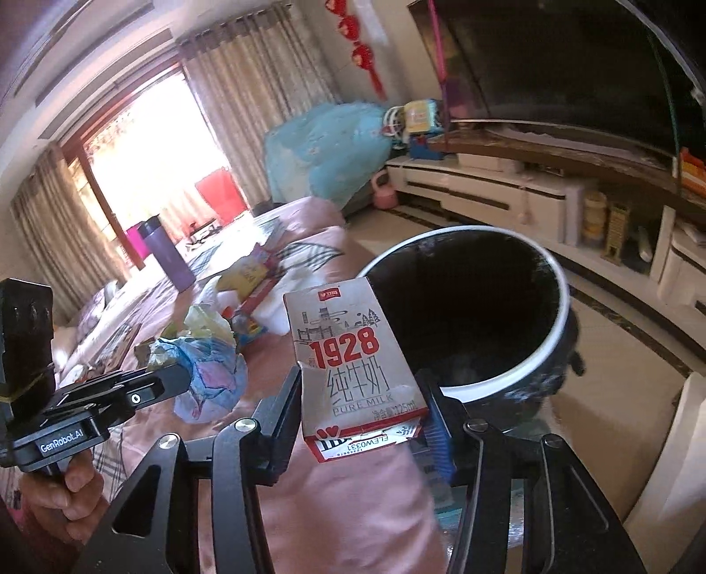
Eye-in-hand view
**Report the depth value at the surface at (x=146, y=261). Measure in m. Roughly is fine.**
2.12 m, roughly.

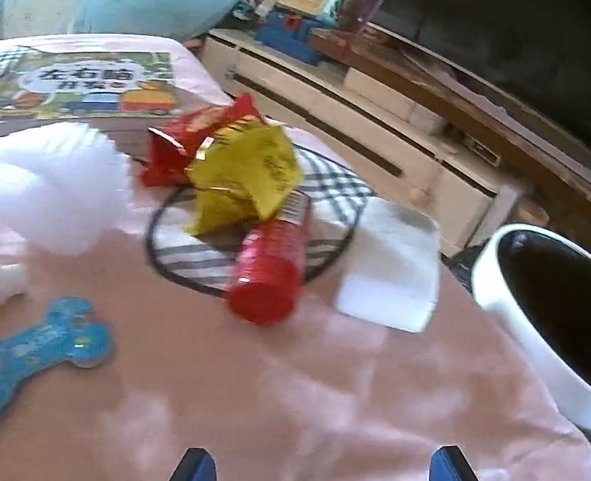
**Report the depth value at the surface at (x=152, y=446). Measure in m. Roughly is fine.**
0.14 m, roughly.

